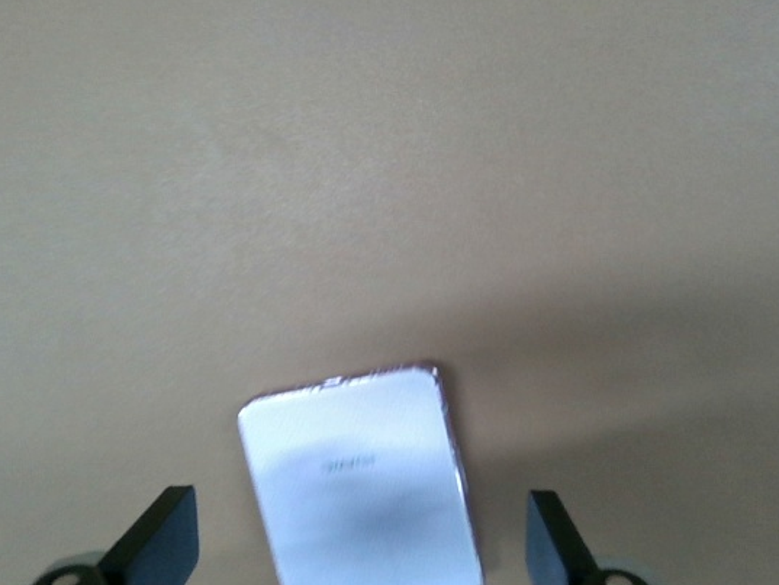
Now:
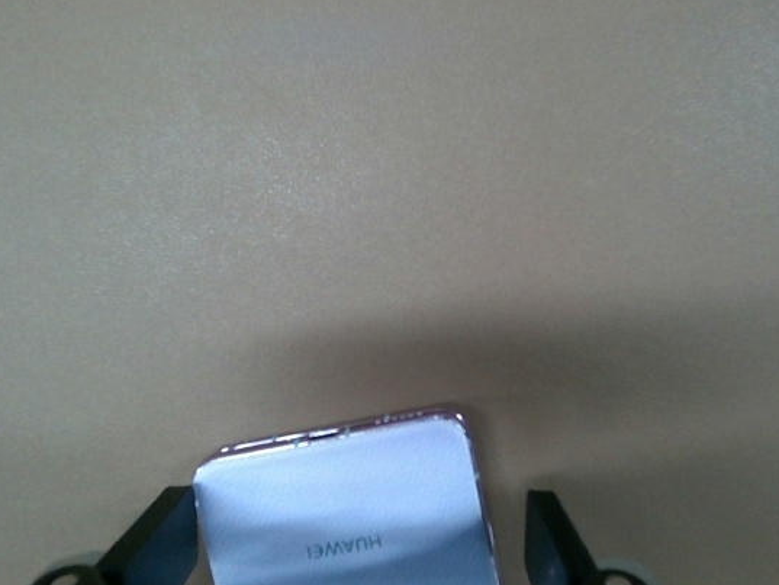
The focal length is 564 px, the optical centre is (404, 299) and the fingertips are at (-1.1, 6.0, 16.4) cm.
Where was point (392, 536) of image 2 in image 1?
[382, 456]
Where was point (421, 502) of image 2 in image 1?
[402, 432]
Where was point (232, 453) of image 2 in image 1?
[265, 399]
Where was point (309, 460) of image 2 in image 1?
[320, 402]
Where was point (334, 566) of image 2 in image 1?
[344, 481]
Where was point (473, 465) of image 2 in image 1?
[442, 404]
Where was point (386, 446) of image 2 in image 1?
[376, 391]
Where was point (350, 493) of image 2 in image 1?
[351, 425]
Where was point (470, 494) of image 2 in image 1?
[439, 425]
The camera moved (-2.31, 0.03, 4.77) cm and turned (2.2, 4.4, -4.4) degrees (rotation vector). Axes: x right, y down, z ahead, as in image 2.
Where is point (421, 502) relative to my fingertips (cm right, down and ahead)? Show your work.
Match in image 1: (402, 432)
Lens distortion: small
Without the rotation = (402, 432) rotated by (-2.2, -4.4, 4.4) degrees = (347, 453)
Disparity in x = 347 - 421 = -74 px
Pixels from centre = 347 - 404 = -57 px
Depth = (focal length * move right - pixels from centre * move ahead) / disparity = (564 * (-2.31) - (-57) * 4.77) / (-74) = (-1302.84 - (-271.89)) / (-74) = -1030.95 / (-74) = 13.9 cm
Right of the camera = (x - centre x) * depth / focal length = (421 - 404) * 13.9 / 564 = 0.4 cm
Down from the camera = (y - centre y) * depth / focal length = (502 - 299) * 13.9 / 564 = 5.0 cm
Offset = (right, down, depth) - fingertips = (0.4, 5.0, 13.9) - (-1.1, 6.0, 16.4) = (1.5, -1.0, -2.5) cm
Would the fingertips close on that exact spot? maybe
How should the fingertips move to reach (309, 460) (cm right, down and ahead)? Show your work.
Match in image 1: (320, 402)
Lens distortion: small
Without the rotation = (320, 402) rotated by (-2.2, -4.4, 4.4) degrees = (266, 418)
Disparity in x = 266 - 309 = -43 px
Pixels from centre = 266 - 404 = -138 px
Depth = (focal length * move right - pixels from centre * move ahead) / disparity = (564 * (-2.31) - (-138) * 4.77) / (-43) = (-1302.84 - (-658.26)) / (-43) = -644.58 / (-43) = 15.0 cm
Right of the camera = (x - centre x) * depth / focal length = (309 - 404) * 15.0 / 564 = -2.5 cm
Down from the camera = (y - centre y) * depth / focal length = (460 - 299) * 15.0 / 564 = 4.3 cm
Offset = (right, down, depth) - fingertips = (-2.5, 4.3, 15.0) - (-1.1, 6.0, 16.4) = (-1.4, -1.7, -1.4) cm
Would the fingertips close on that exact spot? no
